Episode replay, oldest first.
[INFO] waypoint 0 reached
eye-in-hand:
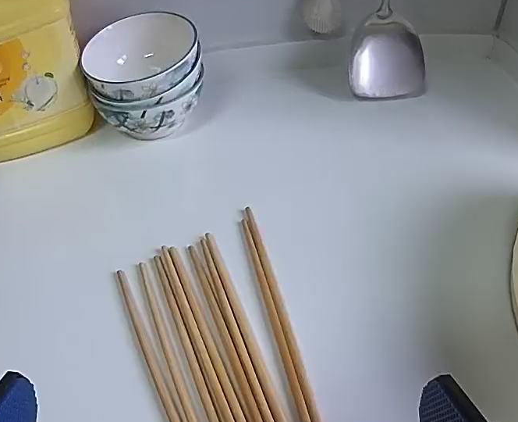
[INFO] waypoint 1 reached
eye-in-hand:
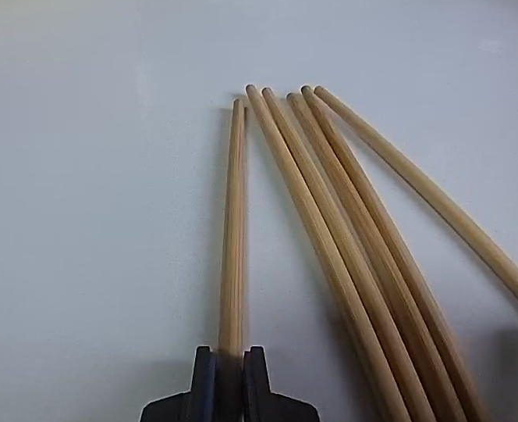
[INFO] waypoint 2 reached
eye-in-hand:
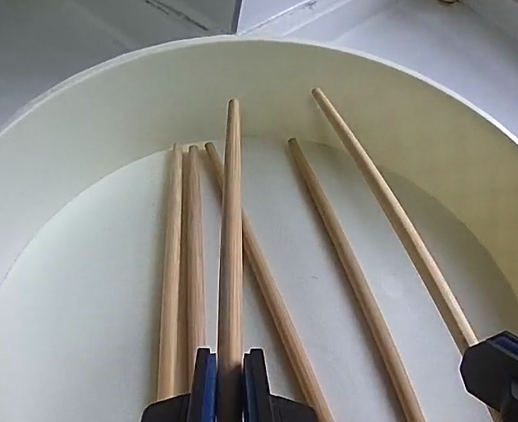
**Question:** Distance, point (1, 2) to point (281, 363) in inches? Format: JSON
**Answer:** {"value_in": 13.6}

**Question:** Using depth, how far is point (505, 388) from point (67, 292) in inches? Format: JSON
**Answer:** {"value_in": 6.5}

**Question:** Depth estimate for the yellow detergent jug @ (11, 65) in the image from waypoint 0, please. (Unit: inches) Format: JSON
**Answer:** {"value_in": 15.3}

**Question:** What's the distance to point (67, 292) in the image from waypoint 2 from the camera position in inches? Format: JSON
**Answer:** {"value_in": 7.2}

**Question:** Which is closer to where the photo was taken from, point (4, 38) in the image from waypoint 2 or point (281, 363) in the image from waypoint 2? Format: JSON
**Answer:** {"value": "point (281, 363) in the image from waypoint 2"}

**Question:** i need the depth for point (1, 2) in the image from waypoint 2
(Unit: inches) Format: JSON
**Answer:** {"value_in": 12.6}

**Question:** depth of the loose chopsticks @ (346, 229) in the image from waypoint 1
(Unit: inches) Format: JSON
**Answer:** {"value_in": 6.2}

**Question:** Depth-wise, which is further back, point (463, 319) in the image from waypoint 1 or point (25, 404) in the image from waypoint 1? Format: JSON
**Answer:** {"value": "point (463, 319) in the image from waypoint 1"}

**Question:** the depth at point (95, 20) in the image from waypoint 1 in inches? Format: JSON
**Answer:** {"value_in": 9.6}

